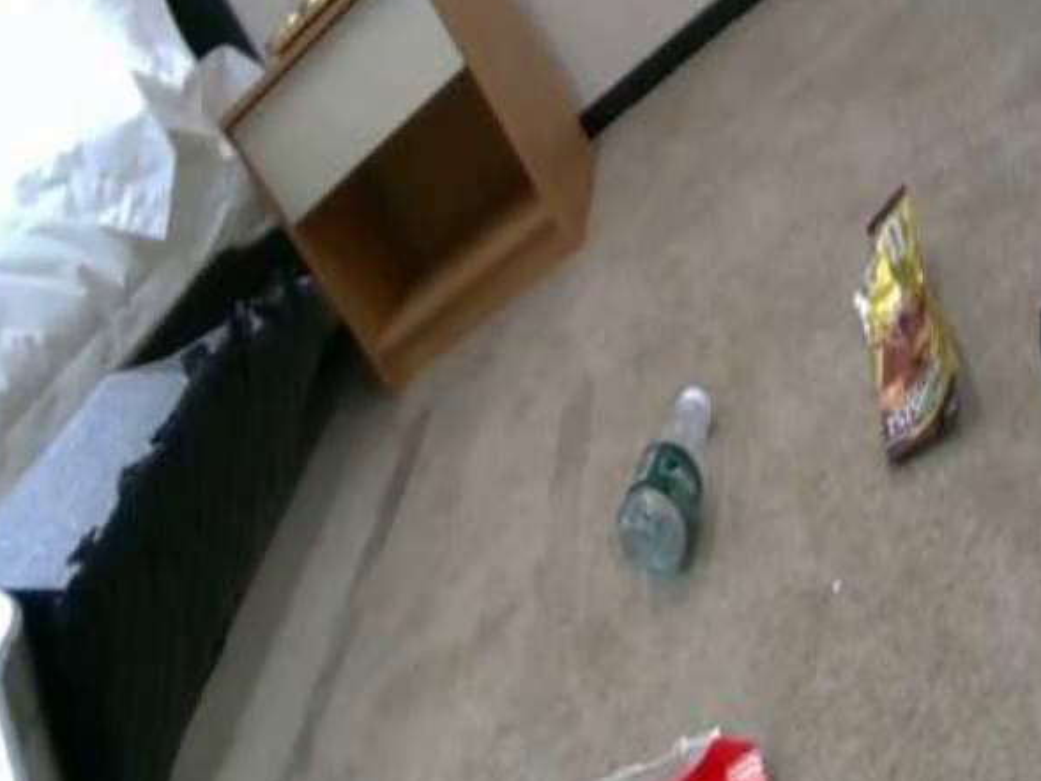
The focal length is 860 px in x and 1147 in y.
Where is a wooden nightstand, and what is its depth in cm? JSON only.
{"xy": [460, 119], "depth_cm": 164.2}
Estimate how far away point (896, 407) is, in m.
0.670
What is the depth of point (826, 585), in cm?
61.4
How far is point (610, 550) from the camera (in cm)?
80.9
